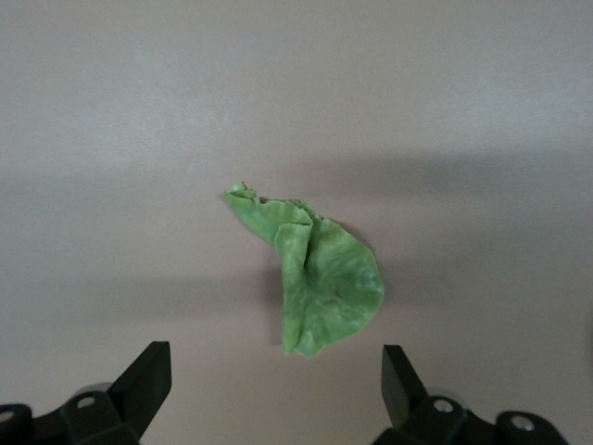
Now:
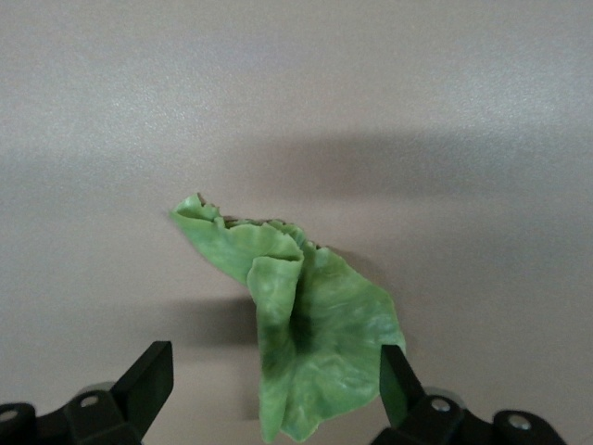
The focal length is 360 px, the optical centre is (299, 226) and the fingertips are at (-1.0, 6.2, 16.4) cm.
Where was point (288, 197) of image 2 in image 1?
[303, 184]
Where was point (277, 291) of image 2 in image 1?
[295, 245]
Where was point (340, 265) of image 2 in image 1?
[337, 229]
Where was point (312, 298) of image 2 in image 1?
[318, 252]
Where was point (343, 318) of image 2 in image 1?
[340, 268]
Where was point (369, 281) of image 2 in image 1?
[357, 240]
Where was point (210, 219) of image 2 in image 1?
[250, 198]
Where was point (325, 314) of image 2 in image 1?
[327, 263]
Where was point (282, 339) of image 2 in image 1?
[298, 279]
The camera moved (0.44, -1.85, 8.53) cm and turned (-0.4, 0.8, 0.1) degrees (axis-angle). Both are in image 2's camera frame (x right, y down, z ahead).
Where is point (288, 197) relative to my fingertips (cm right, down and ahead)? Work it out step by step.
Match in image 1: (303, 184)
Lens distortion: small
Corrected for the turn = (303, 184) rotated by (0.4, -0.8, -0.1) degrees = (298, 181)
Shift in y = 181 − 197 = -16 px
Pixels from centre = 181 − 226 = -45 px
Depth = (focal length × move down − pixels from centre × move ahead) / shift = (360 × (-1.85) − (-45) × 8.53) / (-16) = (-666 − (-383.85)) / (-16) = -282.15 / (-16) = 17.6 cm
Right of the camera = (x − centre x) × depth / focal length = (288 − 299) × 17.6 / 360 = -0.5 cm
Down from the camera = (y − centre y) × depth / focal length = (197 − 226) × 17.6 / 360 = -1.4 cm
Offset = (right, down, depth) − fingertips = (-0.5, -1.4, 17.6) − (-1.0, 6.2, 16.4) = (0.5, -7.6, 1.2) cm
Between the fingers? no
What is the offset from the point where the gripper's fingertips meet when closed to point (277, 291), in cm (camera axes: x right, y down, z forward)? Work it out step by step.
Match in image 1: (295, 245)
Lens distortion: small
Corrected for the turn = (295, 245) rotated by (0.4, -0.8, -0.1) degrees = (290, 242)
Shift in y = 242 − 291 = -49 px
Pixels from centre = 242 − 226 = 16 px
Depth = (focal length × move down − pixels from centre × move ahead) / shift = (360 × (-1.85) − 16 × 8.53) / (-49) = (-666 − 136.48) / (-49) = -802.48 / (-49) = 16.4 cm
Right of the camera = (x − centre x) × depth / focal length = (277 − 299) × 16.4 / 360 = -1.0 cm
Down from the camera = (y − centre y) × depth / focal length = (291 − 226) × 16.4 / 360 = 3.0 cm
Offset = (right, down, depth) − fingertips = (-1.0, 3.0, 16.4) − (-1.0, 6.2, 16.4) = (0.0, -3.2, 0.0) cm
Between the fingers? no
